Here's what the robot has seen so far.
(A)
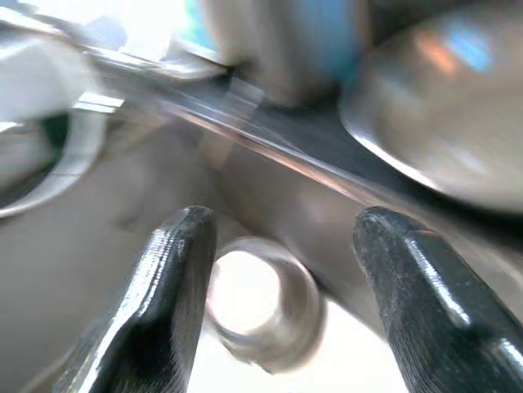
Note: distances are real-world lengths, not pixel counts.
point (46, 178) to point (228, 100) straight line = 236 mm
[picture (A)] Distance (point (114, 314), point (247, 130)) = 260 mm
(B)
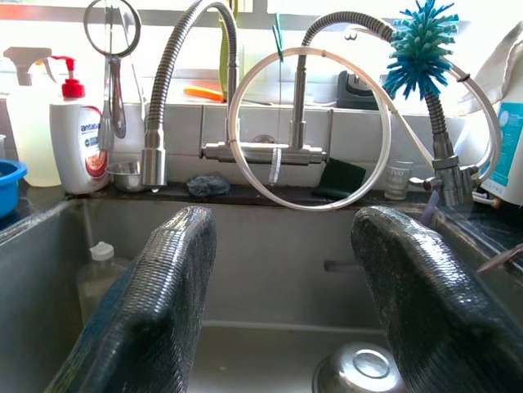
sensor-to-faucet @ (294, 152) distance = 471 mm
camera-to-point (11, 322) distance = 364 mm
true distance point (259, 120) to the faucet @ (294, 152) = 84 mm
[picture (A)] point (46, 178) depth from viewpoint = 382 mm
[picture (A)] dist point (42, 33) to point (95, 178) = 178 mm
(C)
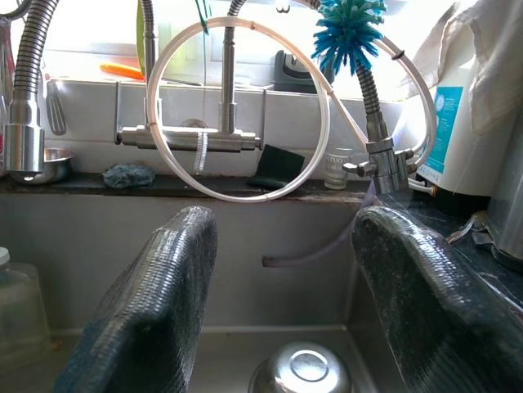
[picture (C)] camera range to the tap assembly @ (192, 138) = 416 mm
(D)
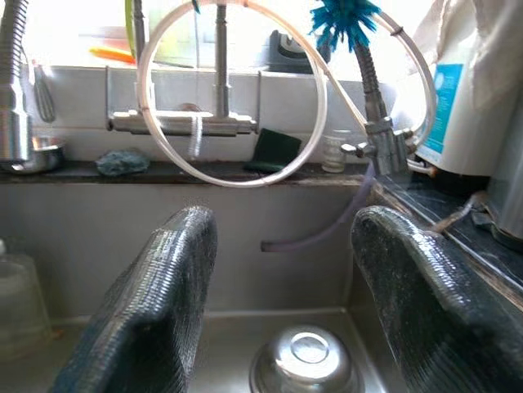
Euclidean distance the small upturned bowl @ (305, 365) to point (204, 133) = 312 mm
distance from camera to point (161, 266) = 63 mm
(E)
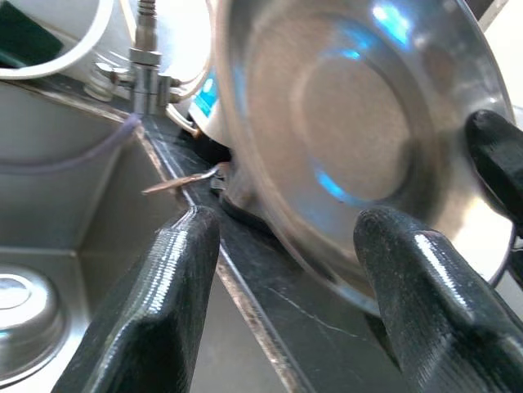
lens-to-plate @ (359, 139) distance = 179 mm
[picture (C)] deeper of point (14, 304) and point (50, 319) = Point (50, 319)
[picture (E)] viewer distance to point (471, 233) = 191 mm
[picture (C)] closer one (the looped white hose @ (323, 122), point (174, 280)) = Point (174, 280)
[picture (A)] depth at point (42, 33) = 377 mm
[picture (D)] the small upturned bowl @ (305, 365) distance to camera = 388 mm
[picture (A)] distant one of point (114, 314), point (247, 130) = Point (247, 130)
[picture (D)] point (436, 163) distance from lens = 404 mm
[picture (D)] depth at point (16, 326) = 410 mm
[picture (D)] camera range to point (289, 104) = 460 mm
